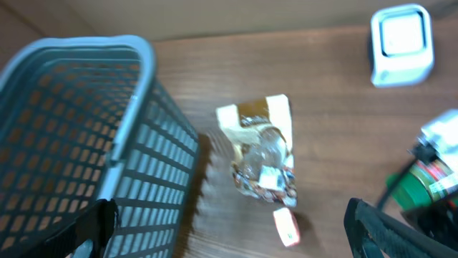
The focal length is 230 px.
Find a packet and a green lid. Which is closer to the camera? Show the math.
Packet: at (255, 124), depth ~ 48.7 cm
Green lid: at (411, 196), depth ~ 34.3 cm
Compare the depths: 34.3 < 48.7
Closer: green lid
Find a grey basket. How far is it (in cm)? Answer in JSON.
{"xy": [99, 142], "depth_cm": 54.1}
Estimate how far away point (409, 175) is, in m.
0.35
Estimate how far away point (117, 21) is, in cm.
67.9
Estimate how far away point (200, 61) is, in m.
0.65
